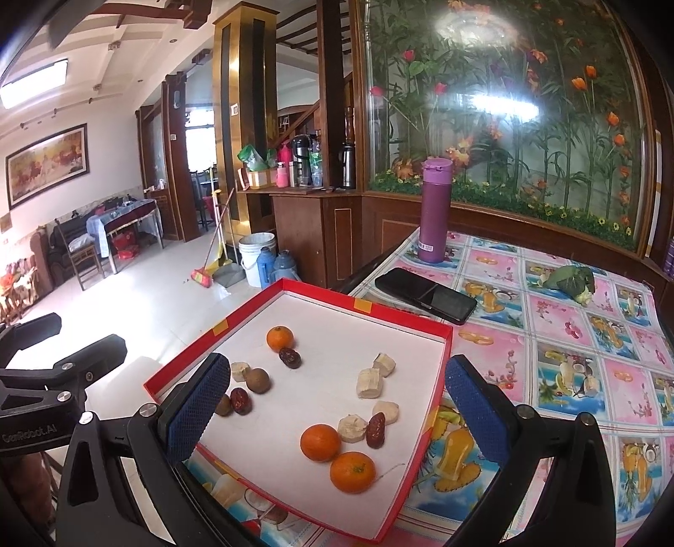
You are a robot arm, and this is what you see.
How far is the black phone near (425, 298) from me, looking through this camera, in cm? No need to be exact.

39 cm

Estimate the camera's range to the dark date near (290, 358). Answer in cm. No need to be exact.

26 cm

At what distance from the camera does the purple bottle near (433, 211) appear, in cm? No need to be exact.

48 cm

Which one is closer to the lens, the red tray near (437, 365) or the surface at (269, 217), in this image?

the red tray near (437, 365)

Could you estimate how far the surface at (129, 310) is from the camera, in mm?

1717 mm

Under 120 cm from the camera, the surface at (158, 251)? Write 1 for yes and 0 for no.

0

